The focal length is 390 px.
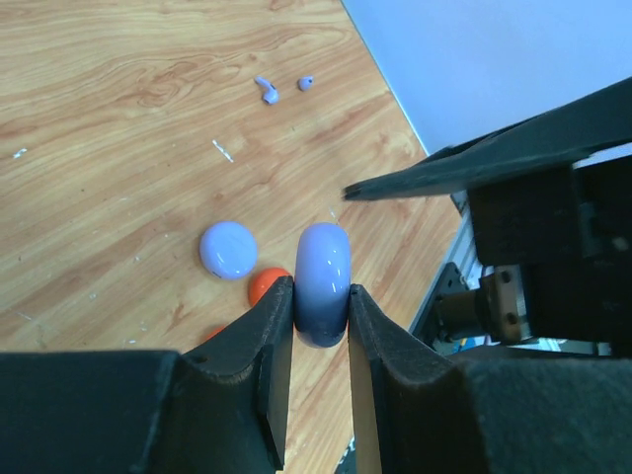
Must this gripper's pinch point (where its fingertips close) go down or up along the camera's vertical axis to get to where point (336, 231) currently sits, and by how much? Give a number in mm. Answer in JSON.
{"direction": "up", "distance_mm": 22}

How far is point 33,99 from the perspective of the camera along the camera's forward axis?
26.0 cm

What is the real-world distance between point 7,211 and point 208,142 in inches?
6.51

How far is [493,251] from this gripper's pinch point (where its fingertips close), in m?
0.086

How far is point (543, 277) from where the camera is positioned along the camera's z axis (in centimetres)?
17.6

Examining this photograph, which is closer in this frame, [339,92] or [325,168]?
[325,168]

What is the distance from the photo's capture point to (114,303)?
0.855 ft

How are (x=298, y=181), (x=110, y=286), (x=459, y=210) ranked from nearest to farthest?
(x=110, y=286), (x=298, y=181), (x=459, y=210)

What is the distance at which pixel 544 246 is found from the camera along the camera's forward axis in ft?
0.521

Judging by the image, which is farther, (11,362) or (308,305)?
(308,305)

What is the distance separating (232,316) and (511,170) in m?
0.251

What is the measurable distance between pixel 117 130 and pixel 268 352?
28.1 centimetres

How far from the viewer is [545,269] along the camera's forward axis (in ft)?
0.574

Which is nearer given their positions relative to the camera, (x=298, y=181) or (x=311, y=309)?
(x=311, y=309)

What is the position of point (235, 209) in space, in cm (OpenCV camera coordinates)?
(-7.9, -2.8, 35.3)

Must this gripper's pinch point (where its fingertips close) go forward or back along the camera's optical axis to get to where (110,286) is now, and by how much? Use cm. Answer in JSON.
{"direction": "forward", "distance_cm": 11.3}

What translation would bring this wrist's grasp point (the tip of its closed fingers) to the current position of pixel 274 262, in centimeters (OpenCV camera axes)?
(-4.5, 0.2, 21.8)

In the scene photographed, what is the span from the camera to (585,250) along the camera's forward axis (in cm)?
14.7

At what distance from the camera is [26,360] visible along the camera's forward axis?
0.111 feet

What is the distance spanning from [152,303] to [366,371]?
24.0 centimetres

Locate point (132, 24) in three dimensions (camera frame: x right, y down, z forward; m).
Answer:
(-0.164, -0.188, 0.330)

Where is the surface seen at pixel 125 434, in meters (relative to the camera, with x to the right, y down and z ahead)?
(-0.016, 0.016, 0.032)

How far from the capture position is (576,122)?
0.125 m

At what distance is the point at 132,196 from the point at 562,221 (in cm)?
27.7

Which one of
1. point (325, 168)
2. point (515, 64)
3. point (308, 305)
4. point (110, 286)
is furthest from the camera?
point (515, 64)

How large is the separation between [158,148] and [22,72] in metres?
0.097

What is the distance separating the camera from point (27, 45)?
26.7 cm
